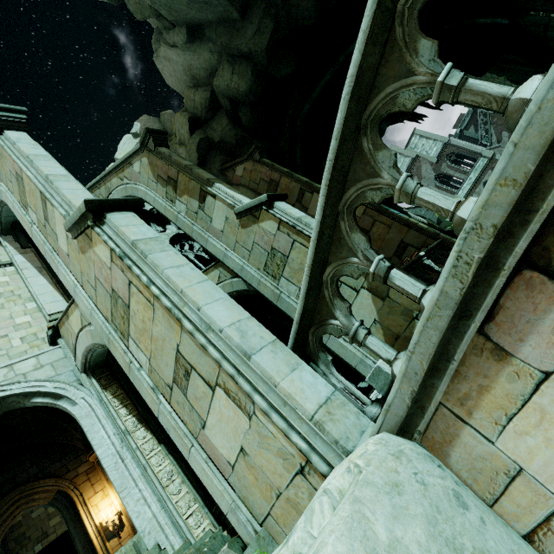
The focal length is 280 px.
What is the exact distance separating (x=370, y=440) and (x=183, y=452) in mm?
3344

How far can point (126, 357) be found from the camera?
4.93m

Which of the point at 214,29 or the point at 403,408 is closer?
the point at 403,408

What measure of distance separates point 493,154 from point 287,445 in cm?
5082

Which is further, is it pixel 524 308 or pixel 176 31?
pixel 176 31

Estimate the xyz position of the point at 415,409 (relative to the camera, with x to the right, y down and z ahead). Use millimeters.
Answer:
(1121, 1065, 2234)

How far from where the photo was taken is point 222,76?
555 inches

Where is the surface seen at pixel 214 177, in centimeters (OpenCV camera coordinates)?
(-210, -332, 929)

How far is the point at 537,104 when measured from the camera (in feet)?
4.49

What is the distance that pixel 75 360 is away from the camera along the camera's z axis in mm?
8141

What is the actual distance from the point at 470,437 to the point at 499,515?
65 cm

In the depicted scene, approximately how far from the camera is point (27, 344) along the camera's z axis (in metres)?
8.70

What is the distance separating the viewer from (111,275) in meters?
4.60

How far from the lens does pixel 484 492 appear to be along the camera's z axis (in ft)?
7.13

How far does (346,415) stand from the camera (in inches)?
105

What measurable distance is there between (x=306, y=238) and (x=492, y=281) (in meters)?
5.42

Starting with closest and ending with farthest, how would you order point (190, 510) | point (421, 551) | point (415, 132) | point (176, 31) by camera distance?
1. point (421, 551)
2. point (190, 510)
3. point (176, 31)
4. point (415, 132)

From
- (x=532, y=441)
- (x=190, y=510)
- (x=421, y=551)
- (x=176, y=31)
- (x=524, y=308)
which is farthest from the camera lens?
(x=176, y=31)

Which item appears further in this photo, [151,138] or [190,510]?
[151,138]

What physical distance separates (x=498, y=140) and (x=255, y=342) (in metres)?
52.4

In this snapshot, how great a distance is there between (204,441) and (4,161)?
30.2ft

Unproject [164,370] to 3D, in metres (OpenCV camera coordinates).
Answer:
(-1.70, 1.42, 4.18)

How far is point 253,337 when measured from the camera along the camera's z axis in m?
3.16
